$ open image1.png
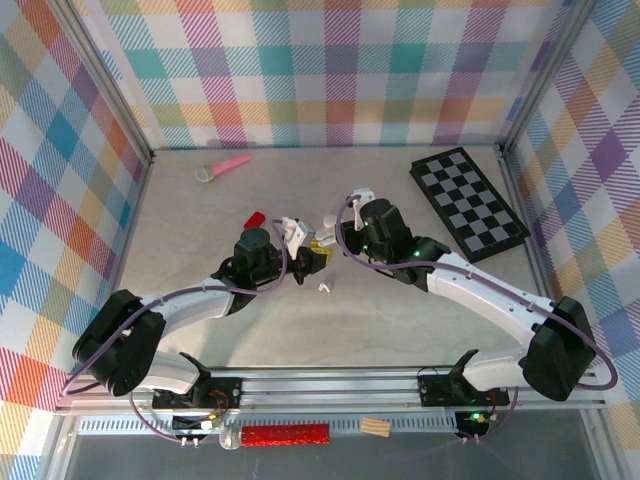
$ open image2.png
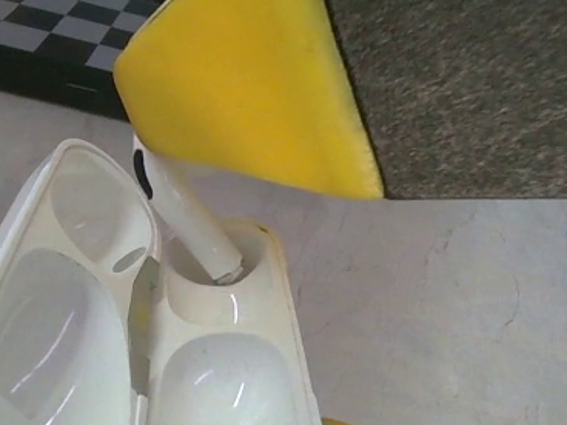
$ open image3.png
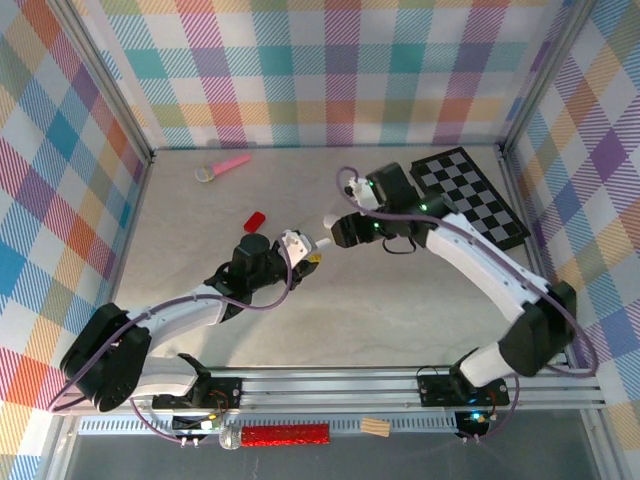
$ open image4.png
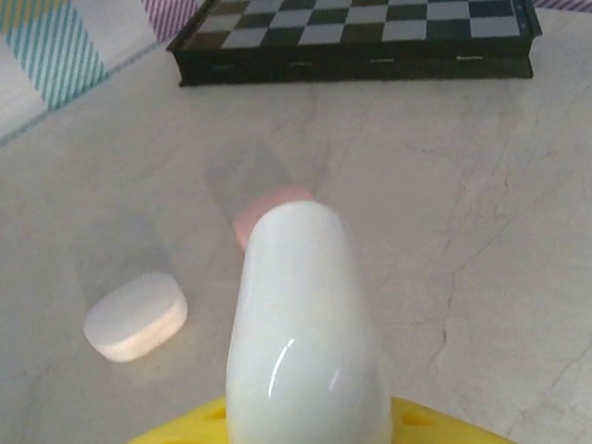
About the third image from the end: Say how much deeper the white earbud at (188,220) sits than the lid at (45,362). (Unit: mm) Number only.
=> 35
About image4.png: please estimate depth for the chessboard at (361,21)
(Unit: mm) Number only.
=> 476
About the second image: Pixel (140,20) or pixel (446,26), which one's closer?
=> pixel (446,26)
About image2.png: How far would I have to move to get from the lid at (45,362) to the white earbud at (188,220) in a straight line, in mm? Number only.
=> 39
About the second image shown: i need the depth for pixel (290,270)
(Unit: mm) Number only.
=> 395
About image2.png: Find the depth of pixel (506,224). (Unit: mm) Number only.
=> 516
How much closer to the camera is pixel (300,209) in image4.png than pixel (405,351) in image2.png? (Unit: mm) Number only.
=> 280
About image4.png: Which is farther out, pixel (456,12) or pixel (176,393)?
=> pixel (456,12)
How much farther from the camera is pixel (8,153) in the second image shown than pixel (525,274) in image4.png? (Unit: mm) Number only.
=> 124
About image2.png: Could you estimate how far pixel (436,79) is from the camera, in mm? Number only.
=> 66
